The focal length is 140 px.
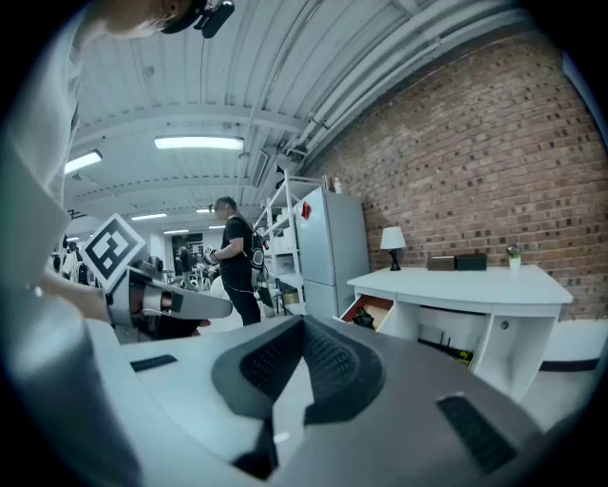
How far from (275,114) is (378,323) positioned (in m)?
2.618

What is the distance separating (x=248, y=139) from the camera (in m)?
1.988

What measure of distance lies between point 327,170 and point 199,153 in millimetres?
2309

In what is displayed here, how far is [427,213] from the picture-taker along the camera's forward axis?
937mm

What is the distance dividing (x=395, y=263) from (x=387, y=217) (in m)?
0.470

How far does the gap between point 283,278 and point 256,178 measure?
2137mm

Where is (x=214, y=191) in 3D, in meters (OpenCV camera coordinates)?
(-2.443, -1.407, 3.346)

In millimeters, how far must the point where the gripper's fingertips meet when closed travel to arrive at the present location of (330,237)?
1097

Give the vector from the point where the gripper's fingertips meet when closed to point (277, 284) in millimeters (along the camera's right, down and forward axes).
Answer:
(-400, 563, 1971)

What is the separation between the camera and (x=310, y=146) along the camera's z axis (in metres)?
1.881

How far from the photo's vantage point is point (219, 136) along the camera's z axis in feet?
4.641

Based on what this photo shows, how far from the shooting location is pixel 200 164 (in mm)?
2246

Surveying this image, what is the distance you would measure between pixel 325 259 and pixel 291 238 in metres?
0.650

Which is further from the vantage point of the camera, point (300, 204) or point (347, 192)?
point (347, 192)

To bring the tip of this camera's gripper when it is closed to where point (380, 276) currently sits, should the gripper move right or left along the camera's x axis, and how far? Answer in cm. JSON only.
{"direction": "right", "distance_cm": 60.0}

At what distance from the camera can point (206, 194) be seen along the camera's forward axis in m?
3.385

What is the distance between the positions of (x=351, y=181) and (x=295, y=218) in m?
0.829

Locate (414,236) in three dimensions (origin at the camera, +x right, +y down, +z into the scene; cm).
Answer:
(94.7, -6.5, 105.7)

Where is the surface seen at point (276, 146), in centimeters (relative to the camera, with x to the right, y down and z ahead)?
(-50.2, -173.6, 224.8)

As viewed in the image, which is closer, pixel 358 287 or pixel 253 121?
pixel 358 287

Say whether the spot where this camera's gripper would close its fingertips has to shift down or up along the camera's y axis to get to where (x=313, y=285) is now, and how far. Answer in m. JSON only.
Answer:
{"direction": "down", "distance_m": 0.364}

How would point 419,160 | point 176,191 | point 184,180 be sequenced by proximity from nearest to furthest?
point 419,160 → point 184,180 → point 176,191

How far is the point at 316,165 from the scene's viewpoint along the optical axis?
2.207m

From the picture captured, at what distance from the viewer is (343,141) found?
165.0 cm

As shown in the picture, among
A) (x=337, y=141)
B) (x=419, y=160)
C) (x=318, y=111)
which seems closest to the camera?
(x=419, y=160)

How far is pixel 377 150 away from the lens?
1.253 metres

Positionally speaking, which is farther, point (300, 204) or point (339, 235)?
point (300, 204)
